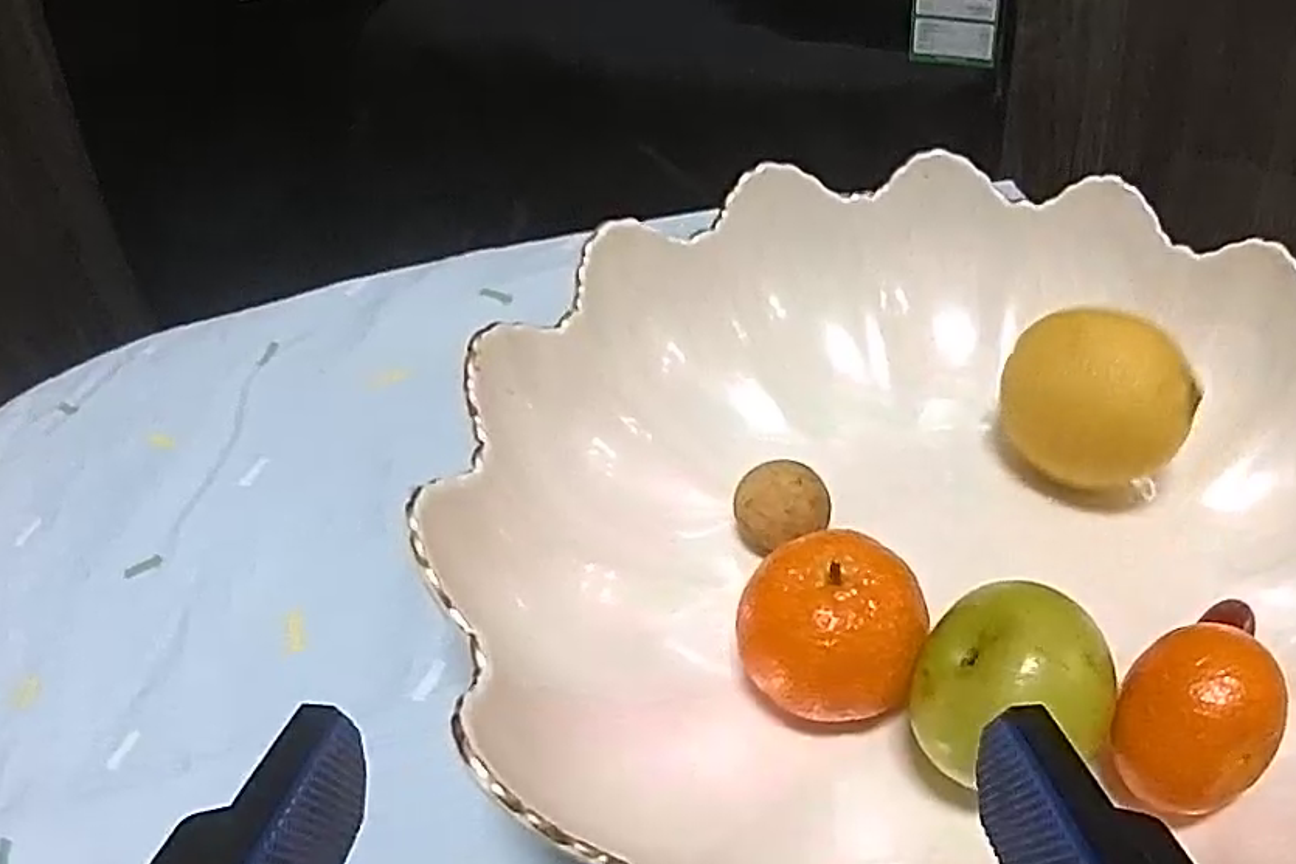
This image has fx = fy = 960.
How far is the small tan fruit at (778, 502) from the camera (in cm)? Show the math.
Actual size ≈ 2.6 cm
Edges: (736, 522), (822, 482)
Size in the image = sqrt((822 - 736)^2 + (522 - 482)^2) = 95 px
Distance from the camera = focal length * actual size / size in the image = 960 * 2.6 / 95 = 26.3 cm
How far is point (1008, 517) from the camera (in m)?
0.276
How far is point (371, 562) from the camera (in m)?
0.285
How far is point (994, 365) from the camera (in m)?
0.307
